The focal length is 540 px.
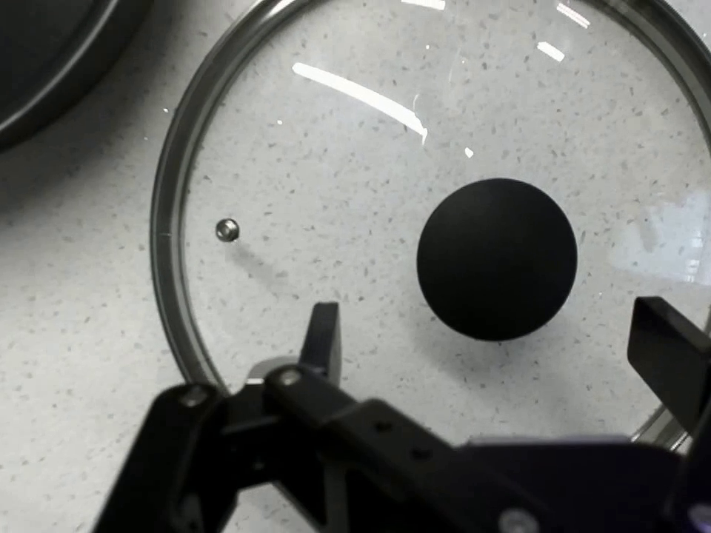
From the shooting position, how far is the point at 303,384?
111 mm

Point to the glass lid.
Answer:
(349, 192)

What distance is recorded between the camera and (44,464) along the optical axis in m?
0.27

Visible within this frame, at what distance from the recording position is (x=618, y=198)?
0.830ft

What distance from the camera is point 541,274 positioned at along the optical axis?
0.19m

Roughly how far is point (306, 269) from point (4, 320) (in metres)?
0.14

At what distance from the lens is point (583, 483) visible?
0.272 feet

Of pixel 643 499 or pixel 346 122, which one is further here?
pixel 346 122

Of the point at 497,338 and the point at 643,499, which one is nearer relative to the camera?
the point at 643,499

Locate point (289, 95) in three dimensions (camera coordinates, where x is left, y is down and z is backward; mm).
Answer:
(30, -78, -247)

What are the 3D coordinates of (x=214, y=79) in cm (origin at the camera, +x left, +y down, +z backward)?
(6.3, -8.3, -24.4)

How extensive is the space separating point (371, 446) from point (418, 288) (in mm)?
175

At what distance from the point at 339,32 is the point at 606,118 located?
0.13 m

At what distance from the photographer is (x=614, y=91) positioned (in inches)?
9.74

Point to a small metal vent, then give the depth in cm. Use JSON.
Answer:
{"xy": [227, 231], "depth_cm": 23.4}

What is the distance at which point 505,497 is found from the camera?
7.2cm

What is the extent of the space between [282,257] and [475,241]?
0.334 feet

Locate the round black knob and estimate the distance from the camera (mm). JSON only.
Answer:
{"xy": [498, 260], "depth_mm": 187}

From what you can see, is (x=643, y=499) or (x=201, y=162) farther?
(x=201, y=162)

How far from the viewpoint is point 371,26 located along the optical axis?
244mm
